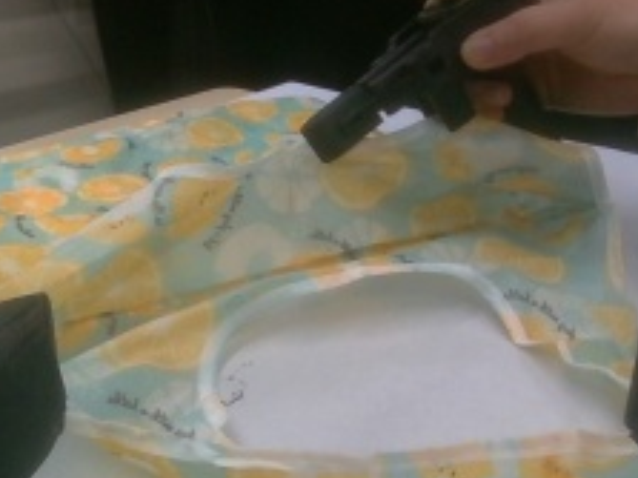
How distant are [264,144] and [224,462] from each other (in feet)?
1.122

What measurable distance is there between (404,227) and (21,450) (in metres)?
0.311

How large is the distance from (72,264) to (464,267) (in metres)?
0.208

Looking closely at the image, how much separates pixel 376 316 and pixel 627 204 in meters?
0.244

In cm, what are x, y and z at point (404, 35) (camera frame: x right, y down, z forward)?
(4.8, -11.4, 36.0)

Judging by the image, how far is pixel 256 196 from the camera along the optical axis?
343 millimetres

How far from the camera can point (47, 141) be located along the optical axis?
581 mm

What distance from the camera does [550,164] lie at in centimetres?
38.3

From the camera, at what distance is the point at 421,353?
0.288m

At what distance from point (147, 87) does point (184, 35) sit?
17.5cm

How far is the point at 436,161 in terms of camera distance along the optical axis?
14.71 inches

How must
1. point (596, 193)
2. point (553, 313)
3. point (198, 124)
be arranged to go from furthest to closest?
point (198, 124), point (596, 193), point (553, 313)

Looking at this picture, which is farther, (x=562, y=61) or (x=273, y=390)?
(x=562, y=61)

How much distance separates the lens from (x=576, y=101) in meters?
0.361

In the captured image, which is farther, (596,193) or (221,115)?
(221,115)

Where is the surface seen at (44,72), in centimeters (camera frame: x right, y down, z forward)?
(-71.7, -43.2, 160.5)

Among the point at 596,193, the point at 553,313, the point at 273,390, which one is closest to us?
the point at 273,390

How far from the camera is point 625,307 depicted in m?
0.325

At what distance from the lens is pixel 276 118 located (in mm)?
576

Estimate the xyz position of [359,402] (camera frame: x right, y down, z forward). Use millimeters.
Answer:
(17, 69, 259)

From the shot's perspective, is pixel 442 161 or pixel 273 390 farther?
pixel 442 161

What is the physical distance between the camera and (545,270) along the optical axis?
0.353m

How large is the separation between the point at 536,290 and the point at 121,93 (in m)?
1.508
